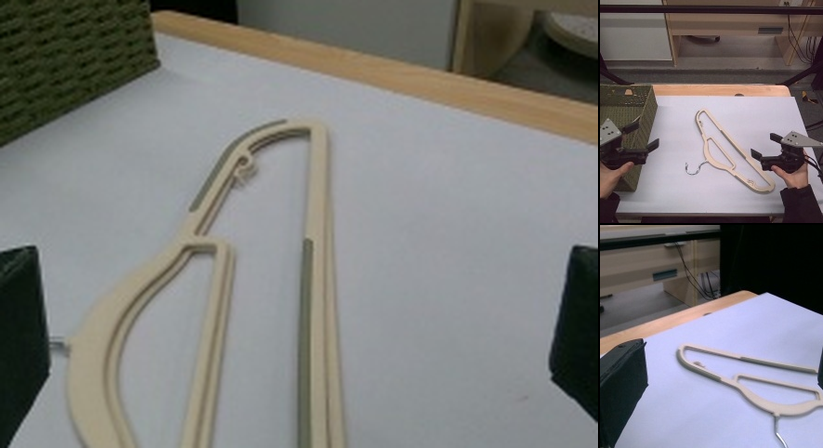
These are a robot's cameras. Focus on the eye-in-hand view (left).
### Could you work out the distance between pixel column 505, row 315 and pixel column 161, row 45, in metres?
around 0.451 m

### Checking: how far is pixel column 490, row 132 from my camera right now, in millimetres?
around 416 mm

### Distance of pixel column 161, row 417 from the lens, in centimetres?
around 24.6 cm

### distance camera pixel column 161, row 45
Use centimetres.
around 58.5 cm

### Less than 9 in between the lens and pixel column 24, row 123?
nope

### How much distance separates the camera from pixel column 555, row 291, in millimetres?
around 297 mm

